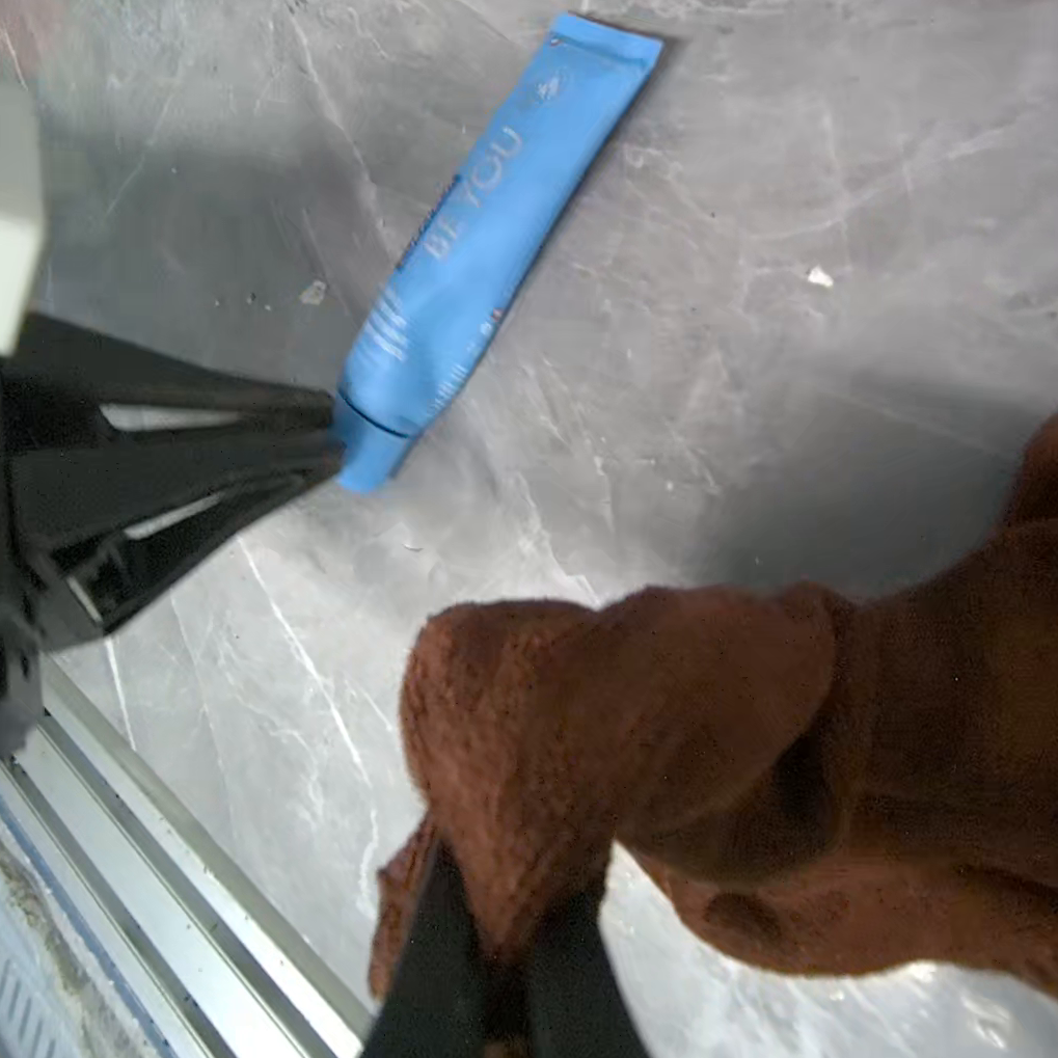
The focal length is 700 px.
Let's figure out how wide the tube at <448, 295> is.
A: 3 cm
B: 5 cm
A

